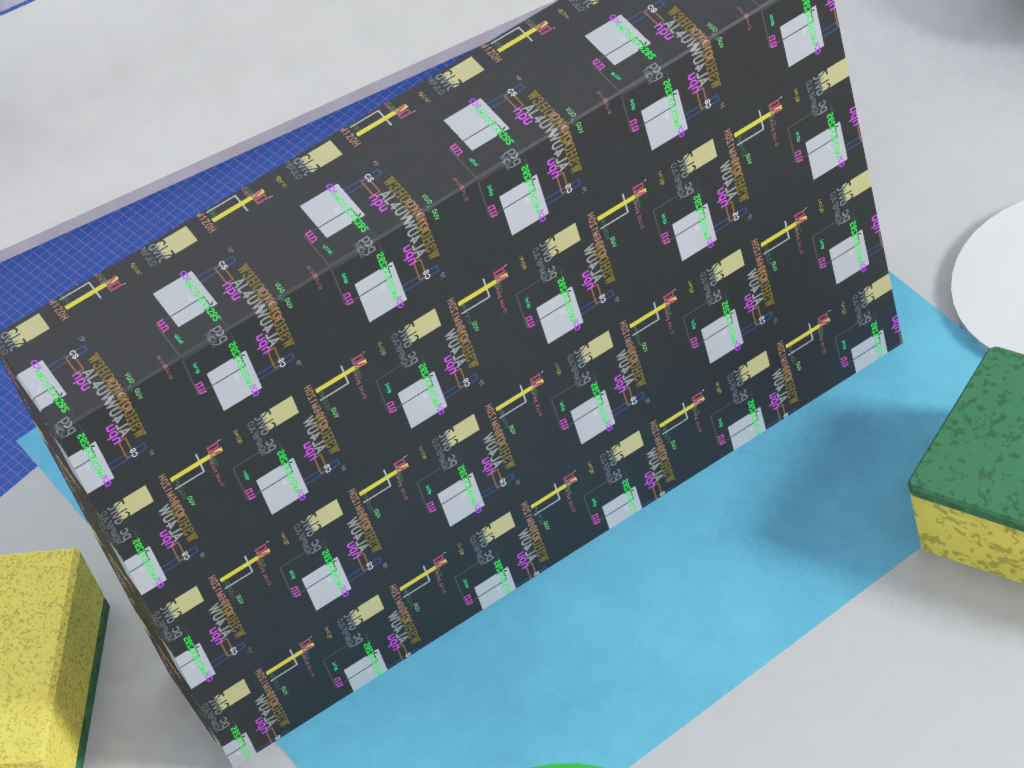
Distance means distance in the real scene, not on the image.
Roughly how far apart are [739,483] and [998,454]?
109 mm

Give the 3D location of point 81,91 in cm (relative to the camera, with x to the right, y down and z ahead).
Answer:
(-38.0, -25.9, 277.3)

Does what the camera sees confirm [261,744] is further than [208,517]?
Yes

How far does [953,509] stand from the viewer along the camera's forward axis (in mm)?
1080

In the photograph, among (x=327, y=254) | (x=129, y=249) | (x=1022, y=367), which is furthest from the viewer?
(x=129, y=249)

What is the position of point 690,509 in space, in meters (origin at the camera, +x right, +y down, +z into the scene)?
(0.065, 0.046, 1.146)

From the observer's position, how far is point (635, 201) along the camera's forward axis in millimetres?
1049

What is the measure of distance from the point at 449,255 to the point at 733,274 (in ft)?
0.41

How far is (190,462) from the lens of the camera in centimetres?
101.3

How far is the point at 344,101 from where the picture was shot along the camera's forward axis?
269.9 cm

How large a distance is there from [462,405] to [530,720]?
0.391 feet

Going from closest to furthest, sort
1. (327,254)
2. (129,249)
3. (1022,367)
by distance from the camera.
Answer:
1. (327,254)
2. (1022,367)
3. (129,249)

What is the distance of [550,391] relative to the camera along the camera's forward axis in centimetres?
108.5

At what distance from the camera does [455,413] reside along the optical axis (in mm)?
1066

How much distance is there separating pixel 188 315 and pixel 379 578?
14.8cm

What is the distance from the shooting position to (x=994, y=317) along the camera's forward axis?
3.828ft

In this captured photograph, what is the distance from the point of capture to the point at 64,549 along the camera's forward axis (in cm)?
115.3

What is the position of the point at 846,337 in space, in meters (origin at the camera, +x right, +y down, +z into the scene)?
(0.123, -0.017, 1.153)

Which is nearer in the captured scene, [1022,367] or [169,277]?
[169,277]

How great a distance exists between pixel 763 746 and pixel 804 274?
170mm

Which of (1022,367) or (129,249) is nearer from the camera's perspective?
(1022,367)

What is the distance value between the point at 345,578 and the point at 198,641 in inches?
2.23

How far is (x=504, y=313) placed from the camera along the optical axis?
1049mm
